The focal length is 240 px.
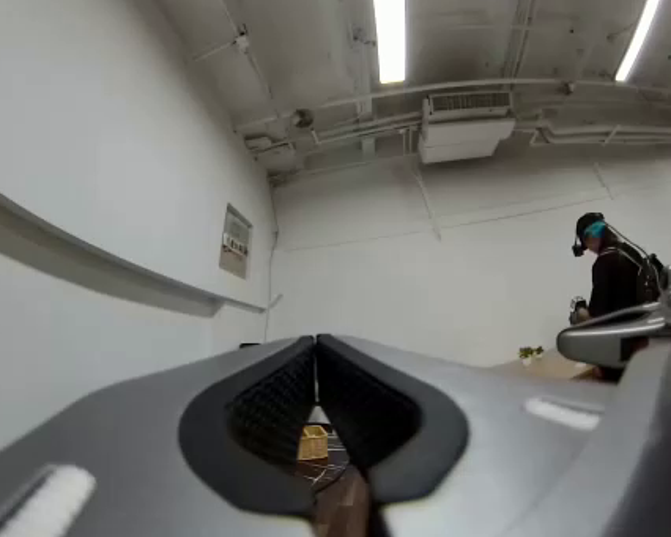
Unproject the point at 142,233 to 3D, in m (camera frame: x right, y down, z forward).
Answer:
(-0.909, -0.130, 0.902)

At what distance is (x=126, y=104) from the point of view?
70.4 cm

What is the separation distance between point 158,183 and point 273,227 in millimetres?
1572

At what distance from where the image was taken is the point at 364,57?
1.374 m

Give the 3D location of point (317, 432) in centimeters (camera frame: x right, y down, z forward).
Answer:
(-5.8, 68.0, 91.8)

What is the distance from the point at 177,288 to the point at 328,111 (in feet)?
6.700

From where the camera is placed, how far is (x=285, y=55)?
140.1cm

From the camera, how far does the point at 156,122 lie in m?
0.914

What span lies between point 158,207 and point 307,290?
5.122 feet

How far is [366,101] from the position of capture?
1.834 metres

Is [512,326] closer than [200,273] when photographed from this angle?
No

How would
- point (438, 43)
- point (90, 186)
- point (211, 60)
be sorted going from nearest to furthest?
point (90, 186)
point (211, 60)
point (438, 43)

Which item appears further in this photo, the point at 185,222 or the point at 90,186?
the point at 185,222

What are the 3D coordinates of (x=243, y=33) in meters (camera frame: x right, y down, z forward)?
(-0.551, -1.462, 0.966)

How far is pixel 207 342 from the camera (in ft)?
5.100

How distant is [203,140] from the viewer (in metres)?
1.357

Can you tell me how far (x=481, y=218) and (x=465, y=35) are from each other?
69.11 inches

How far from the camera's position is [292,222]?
2.548 m

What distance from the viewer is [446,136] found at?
76.29 inches

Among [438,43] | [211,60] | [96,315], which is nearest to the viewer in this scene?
[96,315]

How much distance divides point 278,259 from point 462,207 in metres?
1.990

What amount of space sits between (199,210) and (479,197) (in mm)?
2604

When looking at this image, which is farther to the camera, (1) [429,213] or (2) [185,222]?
(1) [429,213]
